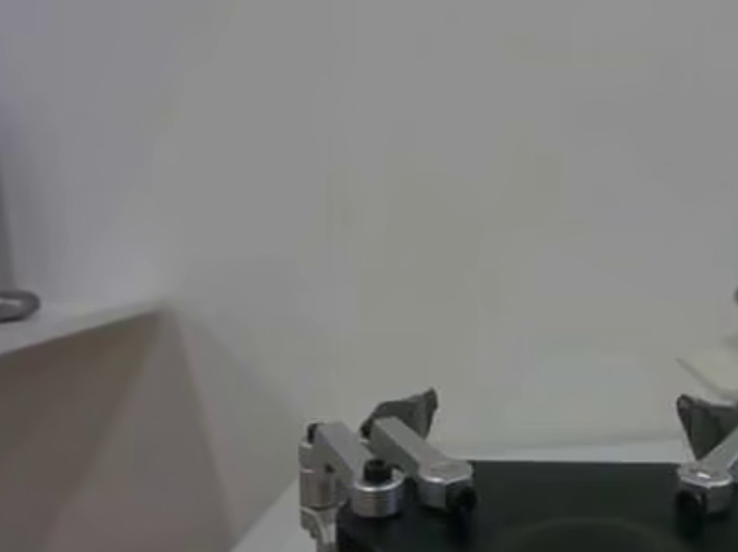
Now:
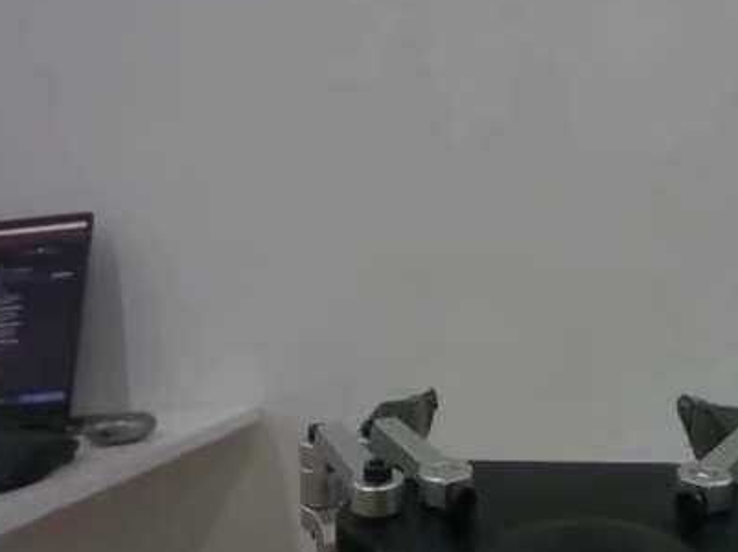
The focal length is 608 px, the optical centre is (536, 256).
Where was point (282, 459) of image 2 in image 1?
[186, 348]
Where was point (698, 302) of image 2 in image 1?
[606, 203]
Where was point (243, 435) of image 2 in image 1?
[144, 324]
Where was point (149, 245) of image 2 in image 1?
[32, 123]
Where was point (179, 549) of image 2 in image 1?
[78, 437]
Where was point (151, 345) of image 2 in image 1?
[39, 229]
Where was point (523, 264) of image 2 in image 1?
[435, 158]
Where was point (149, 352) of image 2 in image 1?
[38, 237]
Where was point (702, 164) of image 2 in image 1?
[617, 66]
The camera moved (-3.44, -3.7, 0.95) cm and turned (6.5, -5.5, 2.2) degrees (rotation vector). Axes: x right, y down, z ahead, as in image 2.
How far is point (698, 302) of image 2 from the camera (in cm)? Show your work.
In image 1: (606, 203)
Lens distortion: small
Without the rotation = (606, 203) rotated by (-6.5, 5.5, -2.2) degrees = (665, 268)
Shift in y = 268 − 302 = -34 px
Pixels from centre = 268 − 256 = 12 px
Depth = (focal length × move down − pixels from centre × move ahead) / shift = (608 × (-3.7) − 12 × 0.95) / (-34) = (-2249.6 − 11.4) / (-34) = -2261 / (-34) = 66.5 cm
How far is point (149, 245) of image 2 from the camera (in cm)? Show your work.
In image 1: (32, 123)
Lens distortion: too large to triangulate
Depth by eye ≈ 73.6 cm
